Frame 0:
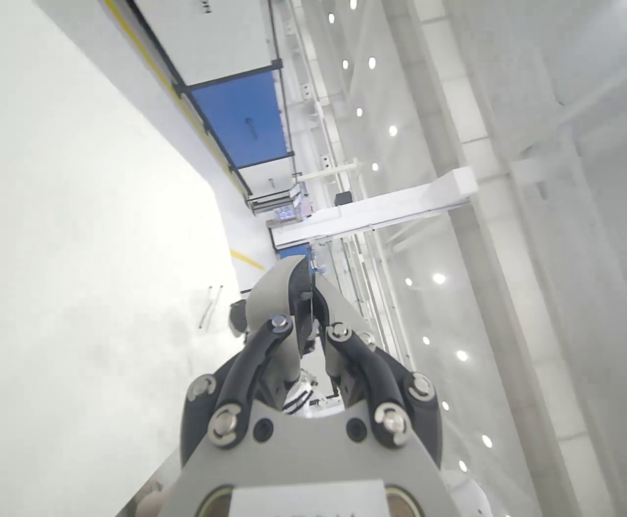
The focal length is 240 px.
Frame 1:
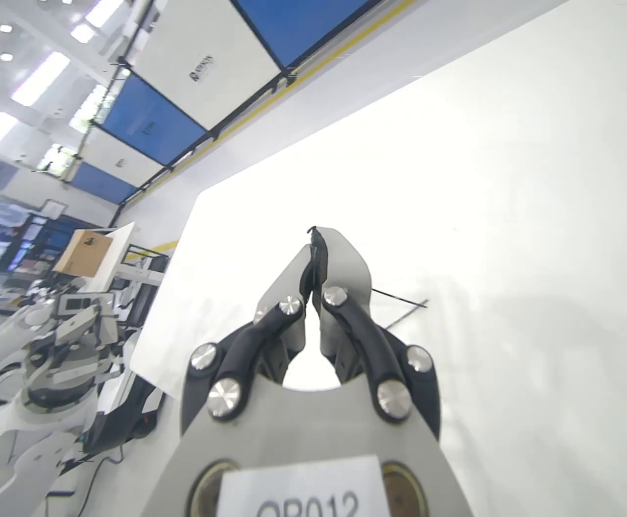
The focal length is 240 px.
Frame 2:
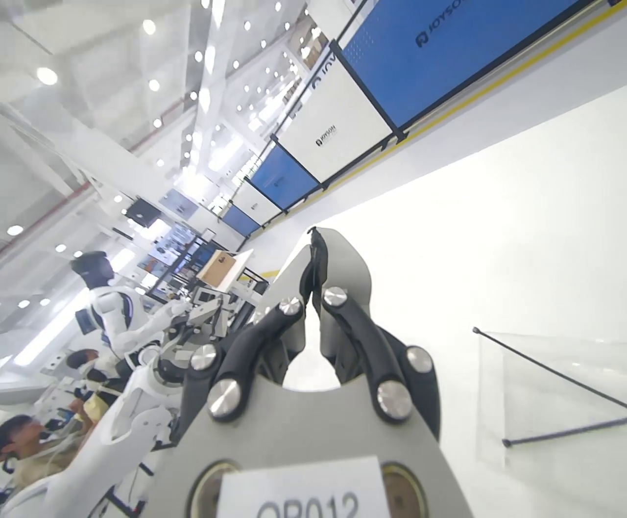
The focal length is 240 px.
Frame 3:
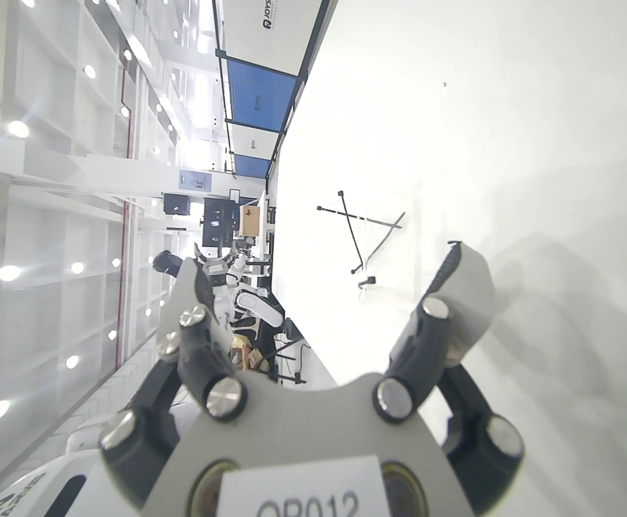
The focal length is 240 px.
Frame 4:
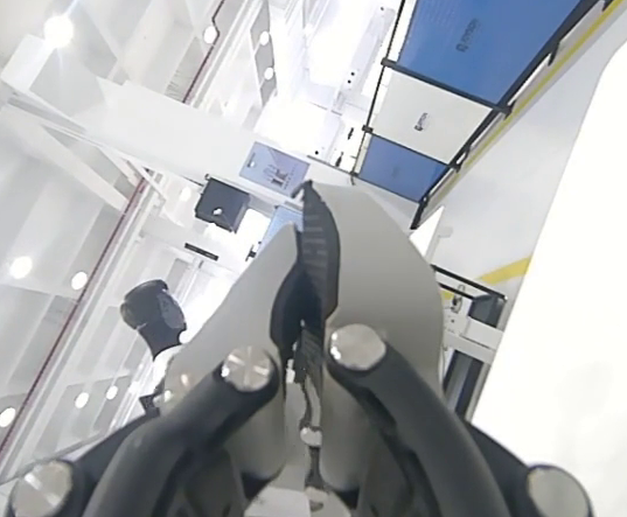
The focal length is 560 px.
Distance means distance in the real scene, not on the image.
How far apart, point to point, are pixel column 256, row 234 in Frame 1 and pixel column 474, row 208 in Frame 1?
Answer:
about 1.3ft
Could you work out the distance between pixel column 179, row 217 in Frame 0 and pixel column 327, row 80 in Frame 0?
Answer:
about 19.0ft
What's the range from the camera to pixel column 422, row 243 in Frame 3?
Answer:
about 0.5ft
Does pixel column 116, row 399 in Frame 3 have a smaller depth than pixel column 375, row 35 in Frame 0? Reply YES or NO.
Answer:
NO
